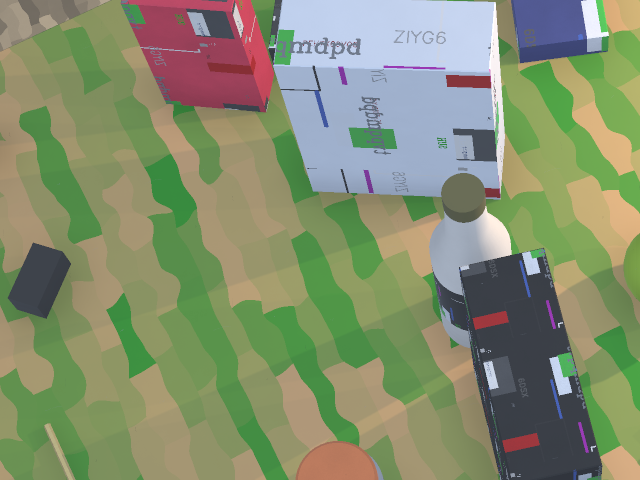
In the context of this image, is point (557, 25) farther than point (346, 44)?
Yes

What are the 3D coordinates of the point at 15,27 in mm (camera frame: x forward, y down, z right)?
(2510, -322, -461)

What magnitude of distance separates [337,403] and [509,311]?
25.8 centimetres

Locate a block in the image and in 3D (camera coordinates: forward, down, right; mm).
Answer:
(39,280), at (1378, 34, -233)

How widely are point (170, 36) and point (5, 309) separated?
27.2 centimetres

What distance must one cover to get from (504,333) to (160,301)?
37.9 centimetres

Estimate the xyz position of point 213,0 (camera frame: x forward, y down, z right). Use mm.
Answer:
(1297, -187, -83)

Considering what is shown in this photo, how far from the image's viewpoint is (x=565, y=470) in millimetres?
1063

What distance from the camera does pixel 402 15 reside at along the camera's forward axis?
1213mm

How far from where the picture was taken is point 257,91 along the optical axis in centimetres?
140.9

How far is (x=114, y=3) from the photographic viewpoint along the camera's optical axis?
151.0cm

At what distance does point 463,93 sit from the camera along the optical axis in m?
1.22

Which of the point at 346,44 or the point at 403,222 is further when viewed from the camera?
the point at 403,222

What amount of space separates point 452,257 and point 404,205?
0.675 ft

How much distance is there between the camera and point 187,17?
1311 mm

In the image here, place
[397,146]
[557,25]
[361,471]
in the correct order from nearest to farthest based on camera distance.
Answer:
1. [361,471]
2. [397,146]
3. [557,25]

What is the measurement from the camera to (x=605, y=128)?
1.39 m

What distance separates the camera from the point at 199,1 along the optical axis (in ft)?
4.26
